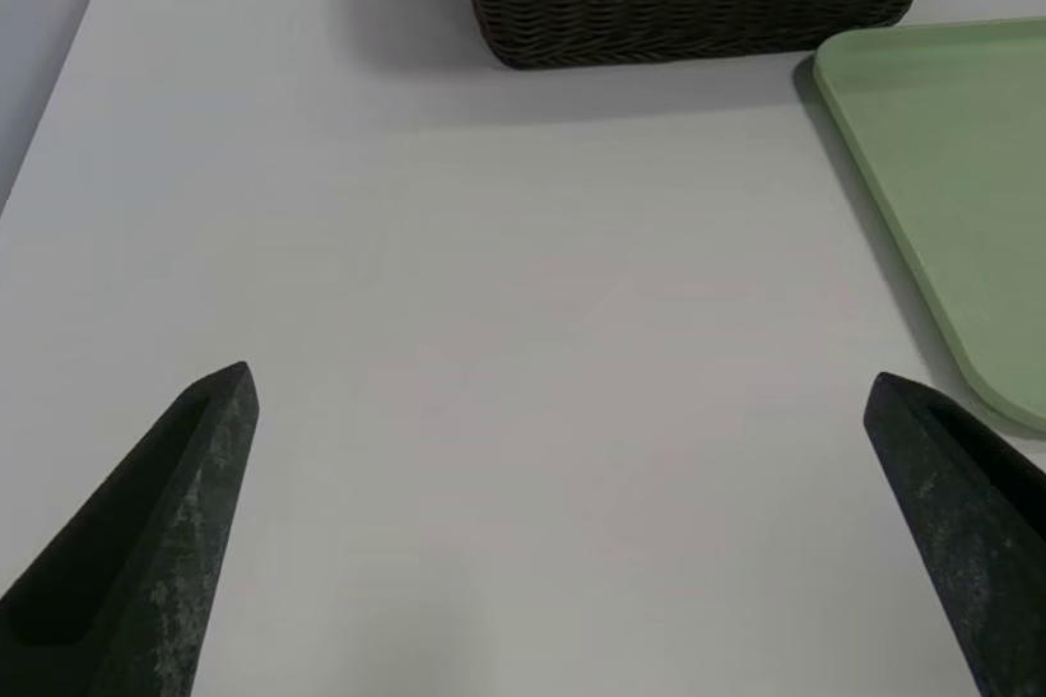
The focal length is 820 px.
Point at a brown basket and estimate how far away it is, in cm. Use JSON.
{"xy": [571, 10], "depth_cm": 42.3}
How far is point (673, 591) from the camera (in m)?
0.281
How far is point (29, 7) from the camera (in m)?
0.473
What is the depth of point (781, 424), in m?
0.318
